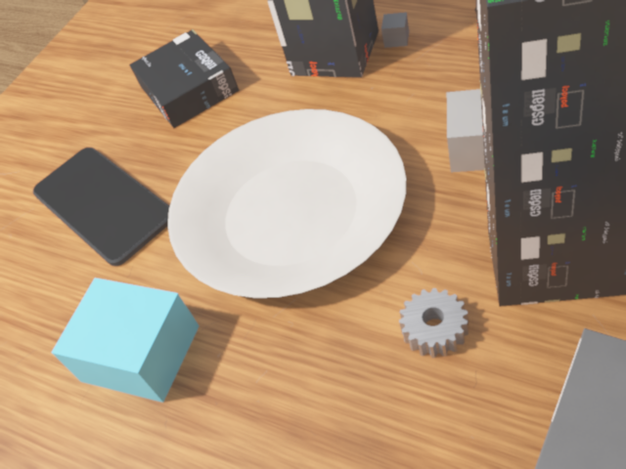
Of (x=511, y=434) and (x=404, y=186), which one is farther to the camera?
(x=404, y=186)

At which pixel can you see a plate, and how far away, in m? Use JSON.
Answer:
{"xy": [287, 203], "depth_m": 0.593}

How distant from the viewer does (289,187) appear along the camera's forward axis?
0.604 meters

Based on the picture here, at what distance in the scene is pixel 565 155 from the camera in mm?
382

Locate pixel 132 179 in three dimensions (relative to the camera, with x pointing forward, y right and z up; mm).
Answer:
(645, -158, 48)

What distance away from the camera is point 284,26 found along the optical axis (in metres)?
0.650

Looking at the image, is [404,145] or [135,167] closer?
[404,145]

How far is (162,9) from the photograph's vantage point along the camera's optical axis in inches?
32.16

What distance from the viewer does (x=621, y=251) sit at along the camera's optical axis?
0.446 m

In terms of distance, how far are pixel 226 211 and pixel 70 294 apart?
141 mm

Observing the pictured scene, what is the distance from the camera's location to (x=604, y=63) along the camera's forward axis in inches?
13.18

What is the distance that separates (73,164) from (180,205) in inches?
5.67

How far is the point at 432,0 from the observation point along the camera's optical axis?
72.1 centimetres

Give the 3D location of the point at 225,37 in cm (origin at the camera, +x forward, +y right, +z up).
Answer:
(75.8, -9.0, 20.3)

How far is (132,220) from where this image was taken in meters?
0.614

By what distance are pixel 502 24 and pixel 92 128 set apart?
0.494m

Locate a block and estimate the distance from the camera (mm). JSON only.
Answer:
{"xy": [127, 338], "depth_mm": 495}

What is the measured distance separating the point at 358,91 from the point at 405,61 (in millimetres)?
54

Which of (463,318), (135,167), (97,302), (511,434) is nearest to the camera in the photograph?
(511,434)
